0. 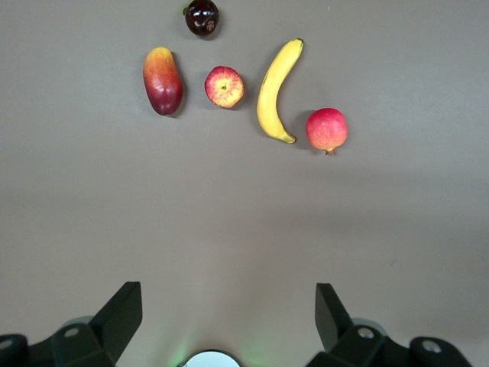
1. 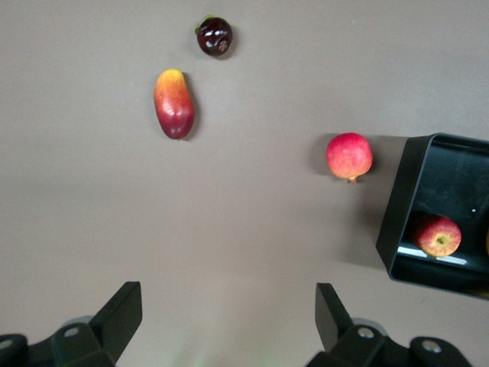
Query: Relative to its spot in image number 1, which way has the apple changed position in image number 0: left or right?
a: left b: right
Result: a
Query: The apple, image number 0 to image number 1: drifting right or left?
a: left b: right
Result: b
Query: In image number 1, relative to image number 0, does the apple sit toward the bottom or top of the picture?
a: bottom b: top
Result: a
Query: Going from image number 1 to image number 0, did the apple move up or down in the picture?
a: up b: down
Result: a
